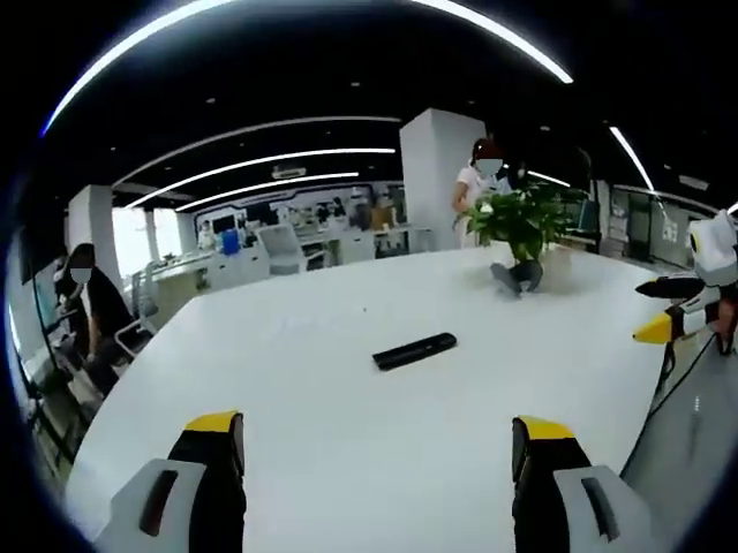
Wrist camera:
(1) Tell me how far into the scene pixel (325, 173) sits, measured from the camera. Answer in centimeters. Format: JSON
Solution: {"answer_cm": 461.8}
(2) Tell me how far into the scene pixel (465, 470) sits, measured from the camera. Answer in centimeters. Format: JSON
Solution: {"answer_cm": 18.9}
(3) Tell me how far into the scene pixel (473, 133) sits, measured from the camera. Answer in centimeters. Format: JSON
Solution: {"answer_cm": 263.0}
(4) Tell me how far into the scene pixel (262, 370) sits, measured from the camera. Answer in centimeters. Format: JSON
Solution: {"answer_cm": 38.3}
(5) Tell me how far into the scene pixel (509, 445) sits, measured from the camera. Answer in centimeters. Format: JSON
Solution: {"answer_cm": 20.5}
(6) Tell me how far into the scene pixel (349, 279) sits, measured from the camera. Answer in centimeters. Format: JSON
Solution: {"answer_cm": 89.1}
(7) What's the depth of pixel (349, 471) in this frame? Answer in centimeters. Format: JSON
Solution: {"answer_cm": 20.3}
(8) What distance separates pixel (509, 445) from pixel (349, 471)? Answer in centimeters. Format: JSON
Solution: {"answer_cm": 17.5}
